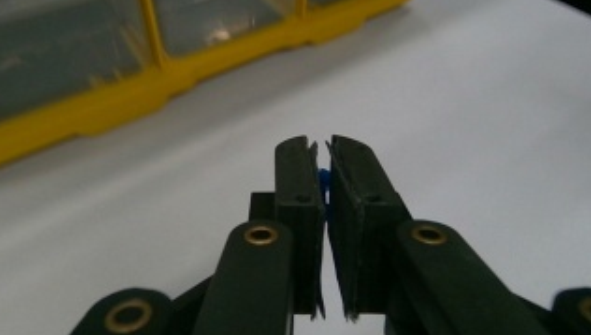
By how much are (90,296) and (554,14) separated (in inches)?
18.10

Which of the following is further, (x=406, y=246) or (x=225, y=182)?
(x=225, y=182)

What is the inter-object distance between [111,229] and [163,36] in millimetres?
126

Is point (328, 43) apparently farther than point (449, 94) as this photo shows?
Yes

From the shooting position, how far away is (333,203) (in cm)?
10.3

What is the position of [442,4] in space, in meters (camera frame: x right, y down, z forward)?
(0.144, -0.160, 0.396)

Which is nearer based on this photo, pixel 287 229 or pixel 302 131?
pixel 287 229

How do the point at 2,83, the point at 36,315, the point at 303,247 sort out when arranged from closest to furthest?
1. the point at 303,247
2. the point at 36,315
3. the point at 2,83

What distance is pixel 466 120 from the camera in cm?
29.7

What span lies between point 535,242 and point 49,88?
299 mm

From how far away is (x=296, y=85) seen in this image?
307 millimetres

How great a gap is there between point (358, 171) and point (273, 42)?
0.790ft

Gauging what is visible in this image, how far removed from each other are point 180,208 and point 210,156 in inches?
1.65

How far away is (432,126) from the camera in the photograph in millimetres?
291

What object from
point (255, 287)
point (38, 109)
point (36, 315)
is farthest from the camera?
point (38, 109)

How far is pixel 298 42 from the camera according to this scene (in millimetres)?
325

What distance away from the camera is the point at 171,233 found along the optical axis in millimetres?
223

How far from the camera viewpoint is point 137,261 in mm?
211

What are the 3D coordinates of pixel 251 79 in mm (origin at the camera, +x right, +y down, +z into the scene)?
(-34, -67, 307)

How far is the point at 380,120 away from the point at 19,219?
234 millimetres

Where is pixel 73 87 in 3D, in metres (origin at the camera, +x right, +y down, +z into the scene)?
(-0.138, -0.050, 0.243)

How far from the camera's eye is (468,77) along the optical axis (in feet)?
1.08

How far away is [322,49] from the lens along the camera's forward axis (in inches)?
13.28
